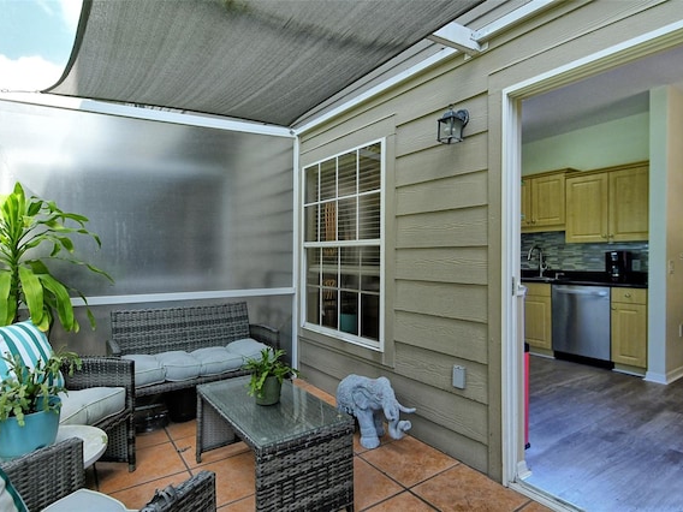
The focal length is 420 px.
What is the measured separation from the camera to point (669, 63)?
3.69 m

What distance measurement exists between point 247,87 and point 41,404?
194 cm

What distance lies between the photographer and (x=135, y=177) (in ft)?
11.3

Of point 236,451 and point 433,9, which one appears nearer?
point 433,9

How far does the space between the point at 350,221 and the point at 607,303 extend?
3.20 metres

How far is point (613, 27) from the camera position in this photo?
186 centimetres

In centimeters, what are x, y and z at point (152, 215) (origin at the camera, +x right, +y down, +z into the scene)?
(-161, -34, 351)

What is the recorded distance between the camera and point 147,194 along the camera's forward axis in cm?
350

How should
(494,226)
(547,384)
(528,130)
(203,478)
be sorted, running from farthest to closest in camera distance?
(528,130)
(547,384)
(494,226)
(203,478)

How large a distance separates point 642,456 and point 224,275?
11.1 ft

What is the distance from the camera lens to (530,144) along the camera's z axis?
6.10m

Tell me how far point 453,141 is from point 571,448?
2.13 meters

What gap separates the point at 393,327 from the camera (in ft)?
9.85

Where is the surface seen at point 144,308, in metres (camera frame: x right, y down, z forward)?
(-1.67, 0.44, 3.50)

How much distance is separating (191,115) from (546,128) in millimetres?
4400

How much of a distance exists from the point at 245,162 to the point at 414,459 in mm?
2912

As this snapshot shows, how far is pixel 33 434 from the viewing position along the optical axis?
1.54 meters

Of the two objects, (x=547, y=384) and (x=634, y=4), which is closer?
(x=634, y=4)

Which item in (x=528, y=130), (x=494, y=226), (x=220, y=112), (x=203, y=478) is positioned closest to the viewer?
(x=203, y=478)

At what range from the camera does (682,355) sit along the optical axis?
14.4ft

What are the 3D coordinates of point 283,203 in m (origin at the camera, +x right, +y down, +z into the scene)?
(-0.59, -0.53, 4.19)

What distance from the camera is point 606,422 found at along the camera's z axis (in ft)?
10.3

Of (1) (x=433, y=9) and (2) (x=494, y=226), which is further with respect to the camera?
(2) (x=494, y=226)
